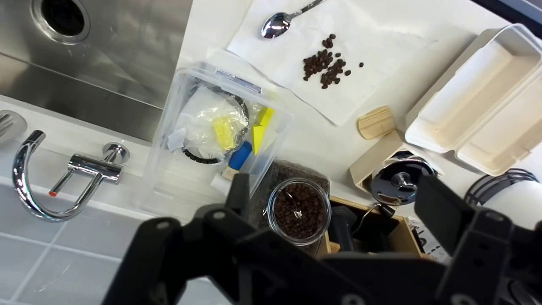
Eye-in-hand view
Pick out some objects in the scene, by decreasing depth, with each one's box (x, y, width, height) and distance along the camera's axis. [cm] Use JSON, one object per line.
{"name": "wooden box", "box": [316, 196, 110, 62], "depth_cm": 78.0}
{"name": "clear plastic bin", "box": [134, 64, 159, 157], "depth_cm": 72.9}
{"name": "stainless steel sink", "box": [0, 0, 192, 141], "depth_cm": 72.8}
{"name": "blue plastic object", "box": [229, 141, 23, 30], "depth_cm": 65.5}
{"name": "chrome faucet", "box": [12, 130, 118, 92], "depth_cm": 63.9}
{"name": "glass jar", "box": [266, 178, 65, 68], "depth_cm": 61.2}
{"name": "white takeout container", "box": [405, 24, 137, 152], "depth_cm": 59.0}
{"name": "white paper sheet", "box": [227, 0, 204, 125], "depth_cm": 55.1}
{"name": "metal spoon", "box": [261, 0, 65, 39], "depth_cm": 50.4}

